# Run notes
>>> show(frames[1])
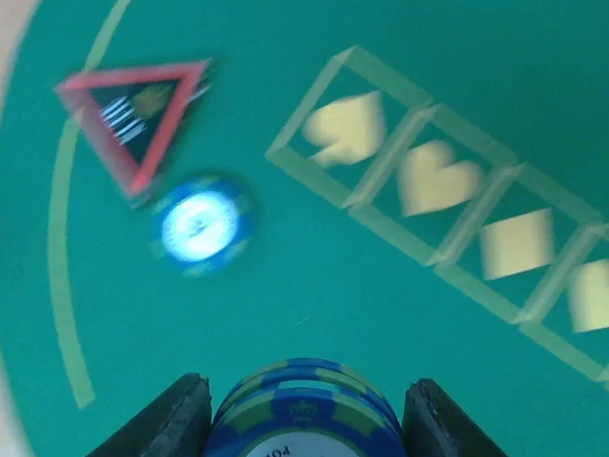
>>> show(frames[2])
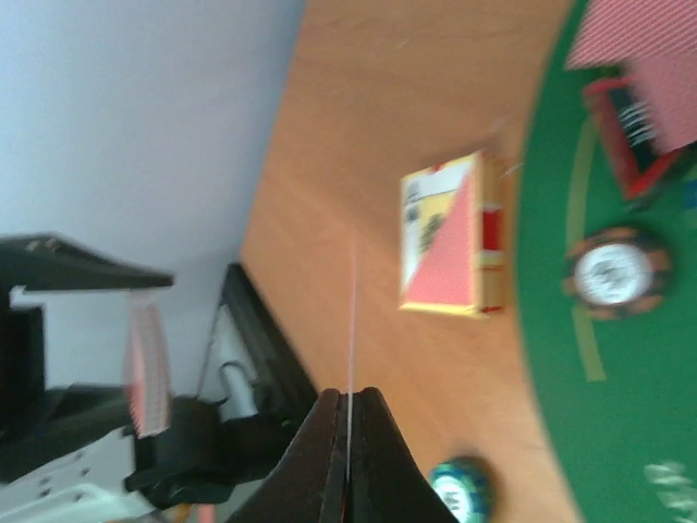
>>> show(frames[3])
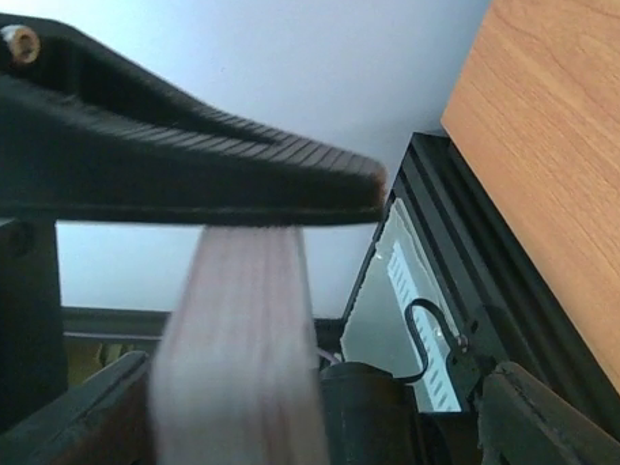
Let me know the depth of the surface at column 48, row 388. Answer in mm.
123 mm

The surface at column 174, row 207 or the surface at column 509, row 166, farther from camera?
The surface at column 509, row 166

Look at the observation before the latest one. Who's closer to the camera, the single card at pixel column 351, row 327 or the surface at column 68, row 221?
The single card at pixel column 351, row 327

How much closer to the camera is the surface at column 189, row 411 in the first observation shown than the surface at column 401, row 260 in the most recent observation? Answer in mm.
439 mm

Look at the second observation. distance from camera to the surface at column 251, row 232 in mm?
569 mm

